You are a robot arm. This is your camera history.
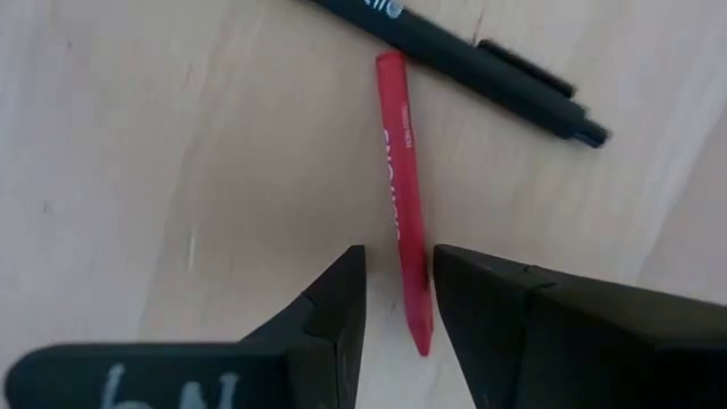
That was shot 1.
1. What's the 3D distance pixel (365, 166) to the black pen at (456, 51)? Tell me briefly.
Looks like 3.9 cm.
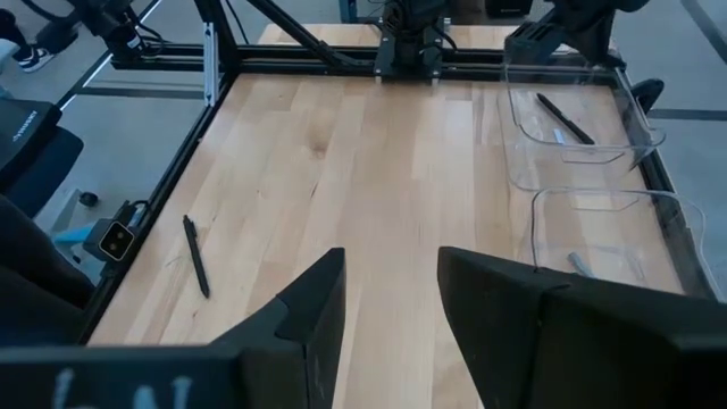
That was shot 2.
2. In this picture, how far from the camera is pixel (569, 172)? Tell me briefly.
55.3 cm.
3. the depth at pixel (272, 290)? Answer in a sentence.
It's 47.8 cm away.
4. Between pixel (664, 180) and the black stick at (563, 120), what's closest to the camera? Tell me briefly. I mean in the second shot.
Looks like pixel (664, 180).
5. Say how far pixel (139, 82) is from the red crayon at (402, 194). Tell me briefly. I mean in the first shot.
8.0 cm
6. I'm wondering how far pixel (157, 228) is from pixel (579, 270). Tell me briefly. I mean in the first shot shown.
Estimated: 13.0 cm.
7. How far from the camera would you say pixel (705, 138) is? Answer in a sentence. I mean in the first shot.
The depth is 10.9 cm.
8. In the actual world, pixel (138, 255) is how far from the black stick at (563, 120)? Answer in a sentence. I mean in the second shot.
My estimate is 69.6 cm.
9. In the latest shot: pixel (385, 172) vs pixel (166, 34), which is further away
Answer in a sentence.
My answer is pixel (166, 34).
